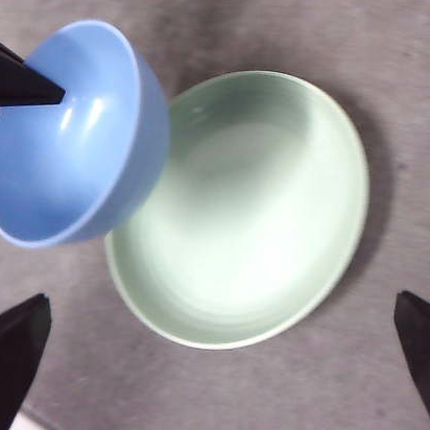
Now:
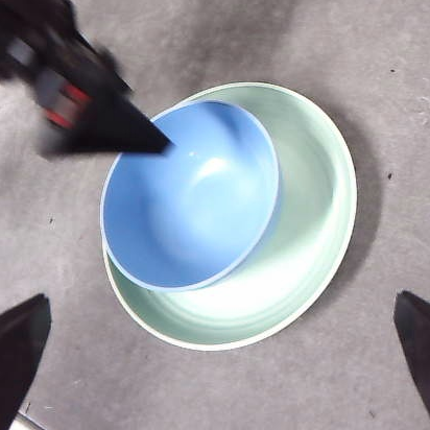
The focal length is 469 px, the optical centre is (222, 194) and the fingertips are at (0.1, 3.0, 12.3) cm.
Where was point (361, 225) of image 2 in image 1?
[370, 219]
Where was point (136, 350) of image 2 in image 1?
[141, 347]
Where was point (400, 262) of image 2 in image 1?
[412, 257]
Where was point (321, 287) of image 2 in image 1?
[329, 284]
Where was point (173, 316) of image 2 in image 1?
[178, 313]
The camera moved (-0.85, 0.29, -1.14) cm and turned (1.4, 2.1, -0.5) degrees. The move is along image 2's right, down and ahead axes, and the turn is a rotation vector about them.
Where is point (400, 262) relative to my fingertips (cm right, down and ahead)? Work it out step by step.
Match in image 1: (412, 257)
Lens distortion: small
Corrected for the turn = (412, 257) rotated by (-1.4, -2.1, 0.5) degrees = (392, 269)
Parallax in x = 392 − 400 = -8 px, too small to triangulate
Estimated depth ≈ 29.8 cm
Right of the camera = (x − centre x) × depth ÷ focal length = (400 − 222) × 29.8 ÷ 469 = 11.3 cm
Down from the camera = (y − centre y) × depth ÷ focal length = (262 − 194) × 29.8 ÷ 469 = 4.3 cm
From the fingertips = (right, down, depth) − fingertips = (11.3, 4.3, 29.8) − (0.1, 3.0, 12.3) = (11.2, 1.3, 17.5) cm
If I closed now, would that point be between the fingertips? no
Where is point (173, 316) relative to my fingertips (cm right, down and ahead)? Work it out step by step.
Match in image 1: (178, 313)
Lens distortion: small
Corrected for the turn = (178, 313) rotated by (-1.4, -2.1, 0.5) degrees = (159, 325)
Parallax in x = 159 − 173 = -14 px
Pixels from centre = 159 − 222 = -63 px
Depth = (focal length × move right − pixels from centre × move ahead) ÷ parallax = (469 × (-0.85) − (-63) × (-1.14)) ÷ (-14) = (-398.65 − 71.82) ÷ (-14) = -470.47 ÷ (-14) = 33.6 cm
Right of the camera = (x − centre x) × depth ÷ focal length = (173 − 222) × 33.6 ÷ 469 = -3.5 cm
Down from the camera = (y − centre y) × depth ÷ focal length = (316 − 194) × 33.6 ÷ 469 = 8.7 cm
From the fingertips = (right, down, depth) − fingertips = (-3.5, 8.7, 33.6) − (0.1, 3.0, 12.3) = (-3.6, 5.7, 21.3) cm
If I closed now, would that point be between the fingertips? no
